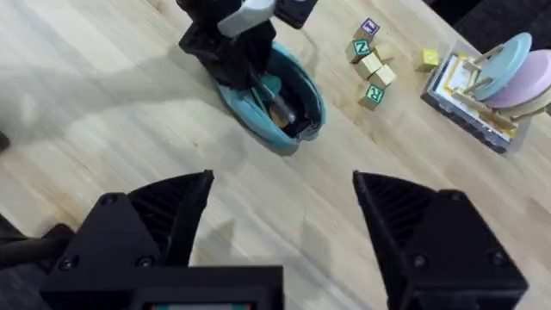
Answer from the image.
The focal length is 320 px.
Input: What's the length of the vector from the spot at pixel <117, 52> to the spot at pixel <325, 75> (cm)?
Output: Just about 34.2 cm.
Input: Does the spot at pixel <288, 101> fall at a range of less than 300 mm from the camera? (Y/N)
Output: N.
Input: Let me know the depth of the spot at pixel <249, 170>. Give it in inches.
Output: I'd estimate 19.4 in.
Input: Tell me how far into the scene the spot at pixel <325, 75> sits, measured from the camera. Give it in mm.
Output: Close to 558 mm.
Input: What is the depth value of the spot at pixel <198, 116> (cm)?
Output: About 49.6 cm.
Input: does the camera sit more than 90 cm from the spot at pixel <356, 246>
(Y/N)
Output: N.
